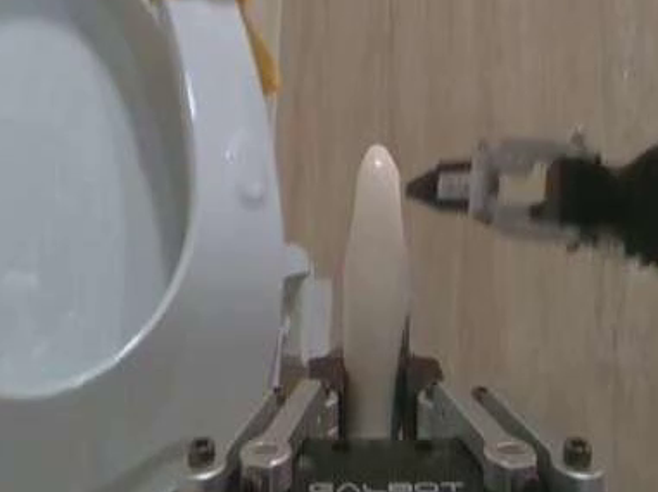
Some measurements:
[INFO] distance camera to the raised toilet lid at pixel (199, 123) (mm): 439
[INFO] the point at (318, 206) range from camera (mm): 879
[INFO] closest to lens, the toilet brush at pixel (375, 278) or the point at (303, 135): toilet brush at pixel (375, 278)
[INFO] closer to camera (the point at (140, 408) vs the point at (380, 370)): point at (380, 370)
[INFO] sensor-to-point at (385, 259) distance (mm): 169
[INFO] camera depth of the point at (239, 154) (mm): 457
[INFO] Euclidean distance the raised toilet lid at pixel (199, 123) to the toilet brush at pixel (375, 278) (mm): 304
